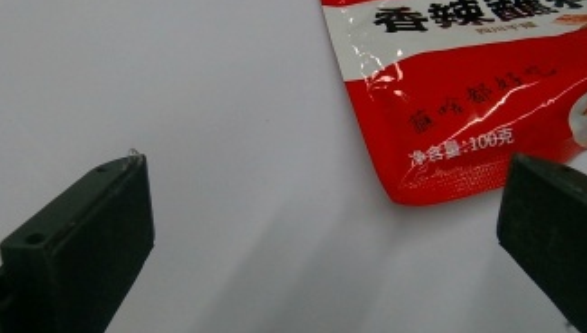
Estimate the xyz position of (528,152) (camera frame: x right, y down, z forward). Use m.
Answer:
(0.087, -0.005, 0.148)

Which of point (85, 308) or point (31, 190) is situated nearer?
point (85, 308)

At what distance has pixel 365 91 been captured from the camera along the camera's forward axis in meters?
0.17

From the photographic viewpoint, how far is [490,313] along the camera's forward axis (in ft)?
0.43

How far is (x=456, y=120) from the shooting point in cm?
14.9

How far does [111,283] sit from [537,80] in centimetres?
15.9

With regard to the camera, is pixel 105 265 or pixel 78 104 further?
pixel 78 104

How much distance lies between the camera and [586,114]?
148 millimetres

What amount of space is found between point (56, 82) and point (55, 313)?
174 millimetres

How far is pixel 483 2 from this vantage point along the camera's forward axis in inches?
7.63

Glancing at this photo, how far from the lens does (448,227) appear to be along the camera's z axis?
0.476 feet

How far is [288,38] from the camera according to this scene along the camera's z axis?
0.20m

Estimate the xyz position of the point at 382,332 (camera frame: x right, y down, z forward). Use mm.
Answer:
(28, 53, 129)

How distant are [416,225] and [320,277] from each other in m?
0.04

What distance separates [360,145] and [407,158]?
0.080 ft

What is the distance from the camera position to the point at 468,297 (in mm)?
133

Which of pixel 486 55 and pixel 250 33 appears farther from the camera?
pixel 250 33
